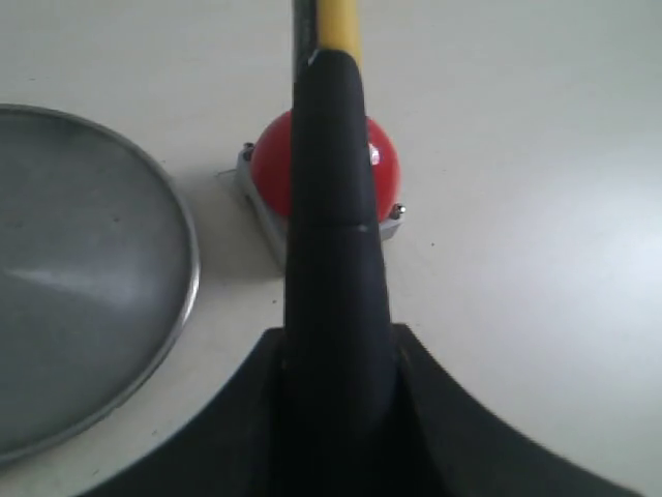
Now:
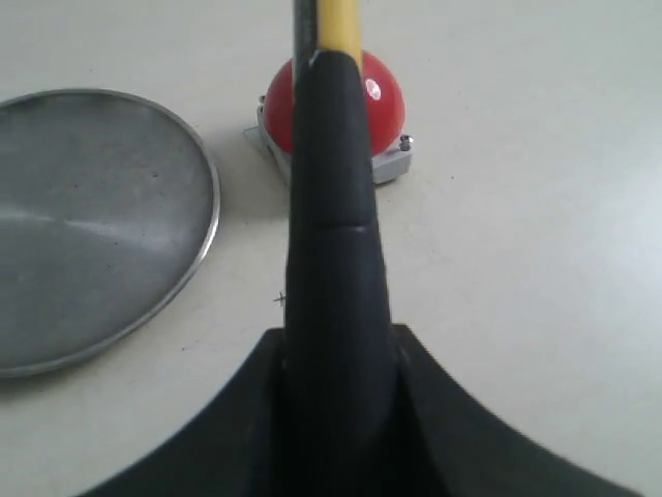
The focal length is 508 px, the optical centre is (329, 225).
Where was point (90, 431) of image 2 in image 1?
out of view
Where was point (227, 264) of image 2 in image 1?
[201, 330]
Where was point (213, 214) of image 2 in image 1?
[192, 271]
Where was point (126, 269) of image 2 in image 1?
[85, 336]
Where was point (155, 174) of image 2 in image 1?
[118, 217]
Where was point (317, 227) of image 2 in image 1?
moved
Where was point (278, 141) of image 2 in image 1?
[269, 198]
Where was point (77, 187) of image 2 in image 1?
[20, 228]
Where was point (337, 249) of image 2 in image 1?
moved
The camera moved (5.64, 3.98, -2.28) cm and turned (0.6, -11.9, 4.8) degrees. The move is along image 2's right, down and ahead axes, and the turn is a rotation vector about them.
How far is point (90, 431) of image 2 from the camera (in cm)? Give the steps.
Match in image 1: out of view, so can't triangulate
Depth by eye ≈ 25.5 cm
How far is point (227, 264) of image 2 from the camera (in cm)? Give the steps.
Match in image 1: (201, 330)
Lens distortion: small
With the camera's turn undone = (201, 330) rotated by (-0.6, 11.9, -4.8) degrees = (318, 338)
Shift in x = 318 − 227 = 91 px
Pixels from centre = 318 − 329 = -11 px
Depth = (focal length × move right − pixels from centre × move ahead) ÷ shift = (508 × 5.64 − (-11) × (-2.28)) ÷ 91 = (2865.12 − 25.08) ÷ 91 = 2840.04 ÷ 91 = 31.2 cm
